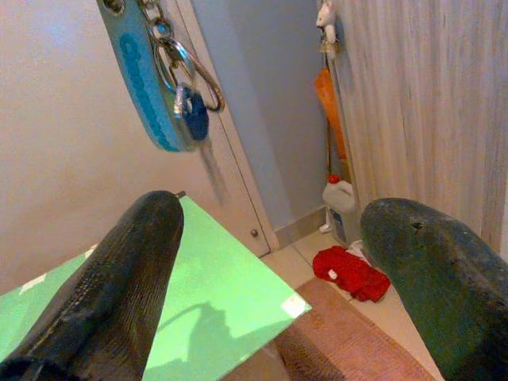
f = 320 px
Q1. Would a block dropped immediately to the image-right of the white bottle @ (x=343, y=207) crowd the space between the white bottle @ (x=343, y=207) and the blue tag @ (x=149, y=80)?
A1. no

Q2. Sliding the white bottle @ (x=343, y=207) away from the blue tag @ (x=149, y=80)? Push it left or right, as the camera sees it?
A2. right

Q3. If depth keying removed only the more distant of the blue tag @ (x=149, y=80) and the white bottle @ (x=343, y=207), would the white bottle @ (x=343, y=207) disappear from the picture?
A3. yes

